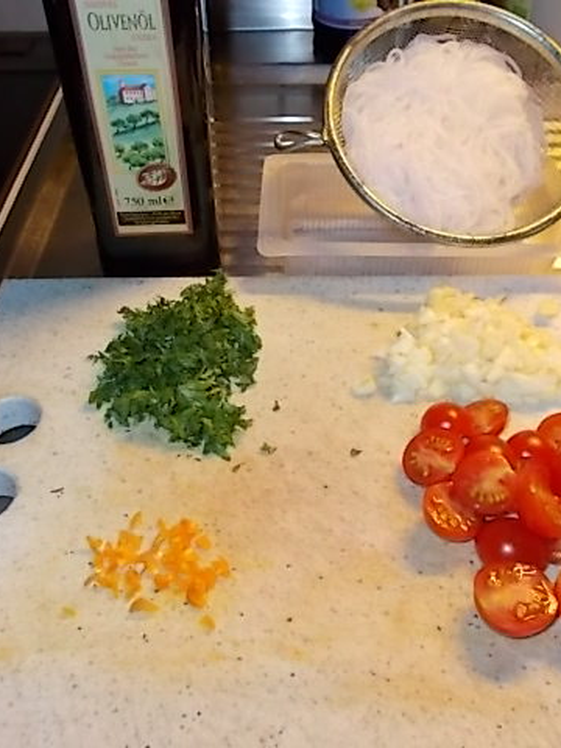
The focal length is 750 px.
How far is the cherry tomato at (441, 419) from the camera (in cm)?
33.7
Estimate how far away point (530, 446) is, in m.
0.318
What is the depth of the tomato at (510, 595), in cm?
27.4
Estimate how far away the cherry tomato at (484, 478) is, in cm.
30.3
